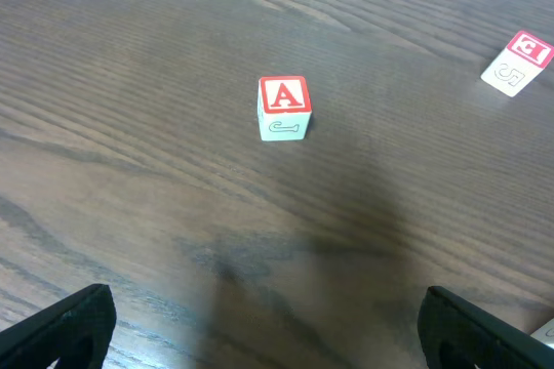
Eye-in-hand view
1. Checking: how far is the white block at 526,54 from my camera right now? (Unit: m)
0.239
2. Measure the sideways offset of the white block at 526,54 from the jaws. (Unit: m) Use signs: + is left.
-0.190
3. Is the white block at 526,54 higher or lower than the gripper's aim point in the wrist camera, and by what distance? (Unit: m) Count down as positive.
-0.052
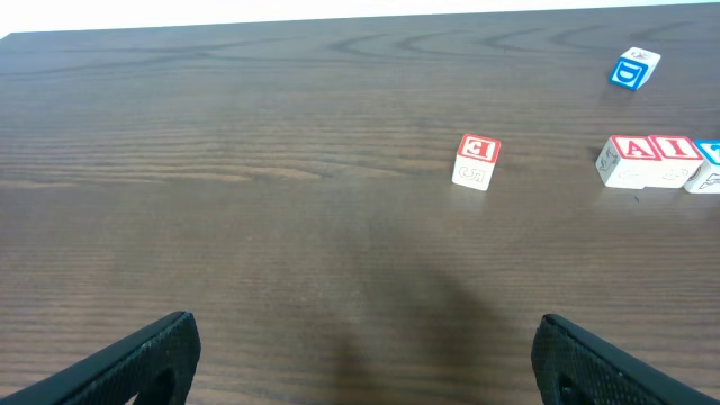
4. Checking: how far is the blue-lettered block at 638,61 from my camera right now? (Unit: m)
0.374
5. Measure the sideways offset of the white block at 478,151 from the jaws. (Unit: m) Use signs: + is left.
-0.091
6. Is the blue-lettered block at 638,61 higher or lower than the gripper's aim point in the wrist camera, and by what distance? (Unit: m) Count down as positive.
-0.039
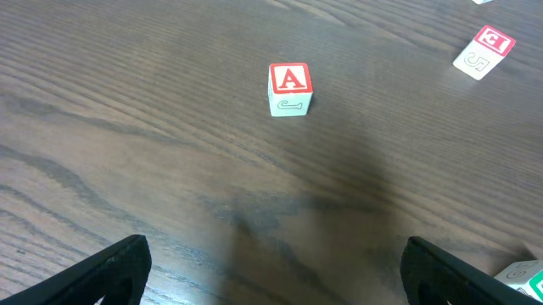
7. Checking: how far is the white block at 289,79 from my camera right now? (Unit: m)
0.207
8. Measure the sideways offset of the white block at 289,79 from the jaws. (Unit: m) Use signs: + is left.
-0.012
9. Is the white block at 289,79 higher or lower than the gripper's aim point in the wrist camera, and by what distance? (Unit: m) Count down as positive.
-0.031
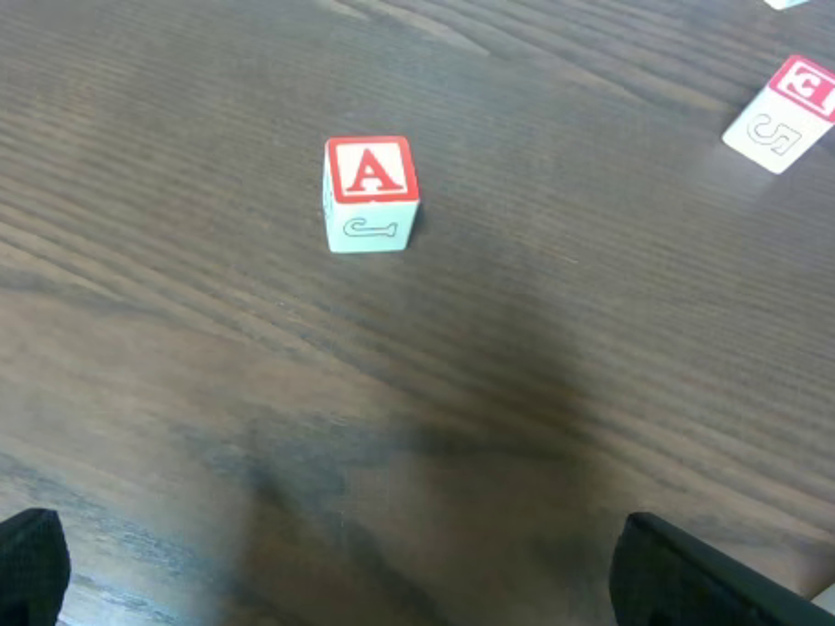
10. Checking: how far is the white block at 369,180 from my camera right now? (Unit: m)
0.205
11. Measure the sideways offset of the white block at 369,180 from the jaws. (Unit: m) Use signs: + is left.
-0.012
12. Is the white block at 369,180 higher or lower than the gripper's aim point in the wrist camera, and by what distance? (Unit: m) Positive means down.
-0.028
